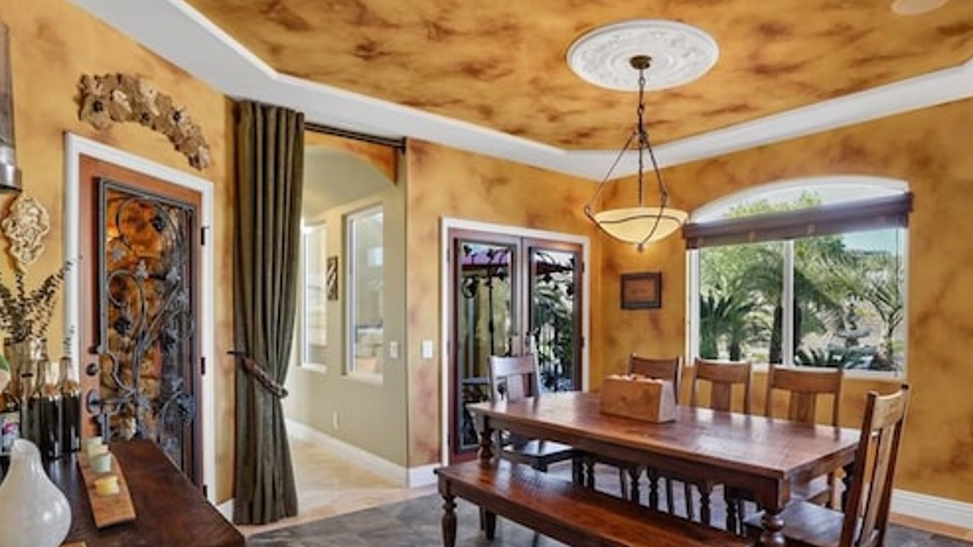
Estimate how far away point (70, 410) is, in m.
2.141
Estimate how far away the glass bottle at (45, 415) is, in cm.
205.5
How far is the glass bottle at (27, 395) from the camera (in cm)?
203.3
